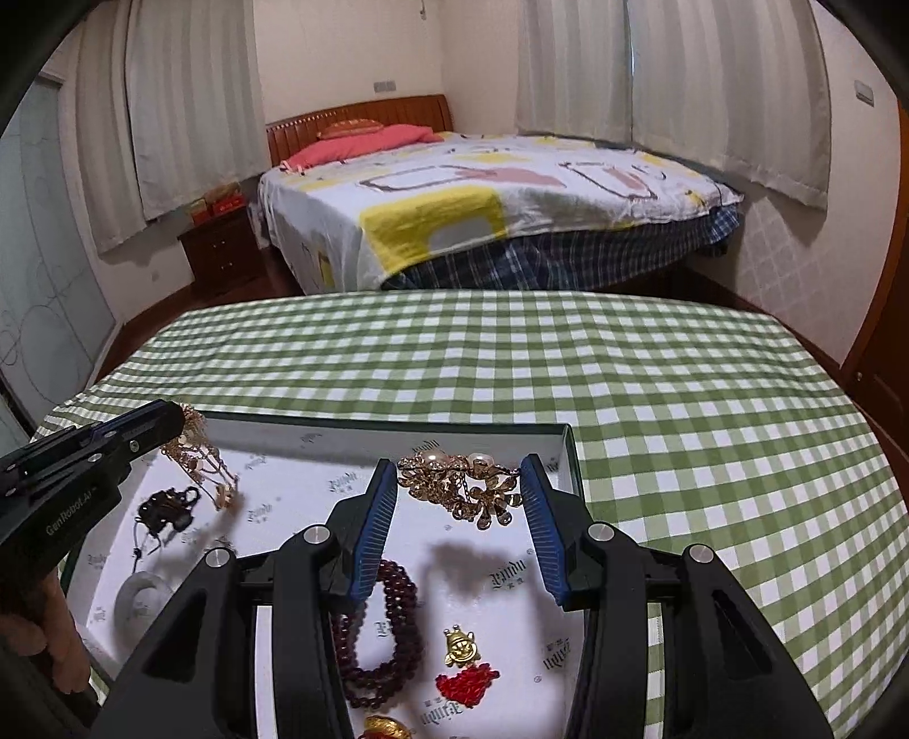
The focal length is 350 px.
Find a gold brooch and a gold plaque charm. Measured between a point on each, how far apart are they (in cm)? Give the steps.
Gold brooch: pixel (433, 476), depth: about 11.6 cm
Gold plaque charm: pixel (462, 647), depth: about 11.7 cm
Offset across the image: about 8.3 cm
Depth offset = 11.7 - 11.6 = 0.1 cm
Straight-line distance = sqrt(offset across the image^2 + depth offset^2) = sqrt(8.3^2 + 0.1^2) = 8.3 cm
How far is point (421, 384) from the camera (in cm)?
27.0
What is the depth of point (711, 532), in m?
0.14
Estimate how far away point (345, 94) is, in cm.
171.9
